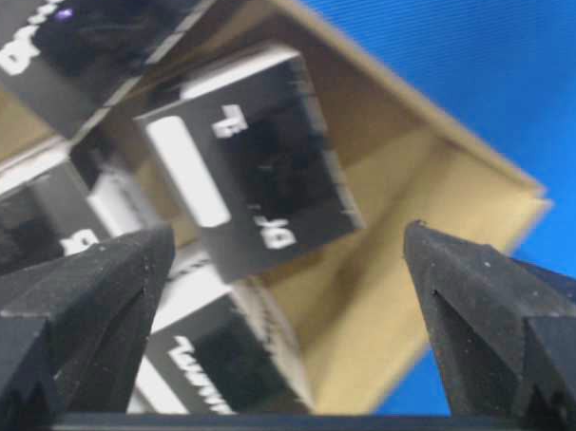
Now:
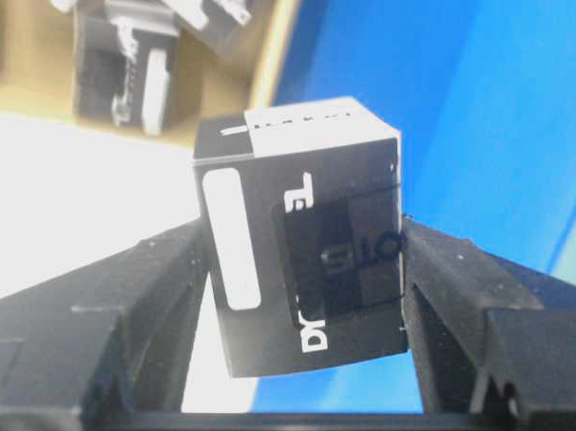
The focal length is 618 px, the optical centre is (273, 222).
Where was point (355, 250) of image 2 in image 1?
moved
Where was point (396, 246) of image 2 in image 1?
moved
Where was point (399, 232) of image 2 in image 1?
moved
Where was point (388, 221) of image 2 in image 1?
moved
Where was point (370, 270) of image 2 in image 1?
moved
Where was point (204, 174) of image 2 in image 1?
moved
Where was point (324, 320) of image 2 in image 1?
moved
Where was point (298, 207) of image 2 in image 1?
moved
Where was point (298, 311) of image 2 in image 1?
moved
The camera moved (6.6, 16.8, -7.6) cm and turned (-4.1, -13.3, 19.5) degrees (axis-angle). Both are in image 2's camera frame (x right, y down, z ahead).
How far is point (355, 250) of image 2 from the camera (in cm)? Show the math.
In image 1: it moved, so can't triangulate
Estimated depth ~ 14.8 cm
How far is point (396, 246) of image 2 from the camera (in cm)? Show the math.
In image 1: it moved, so can't triangulate
Estimated depth ~ 14.8 cm
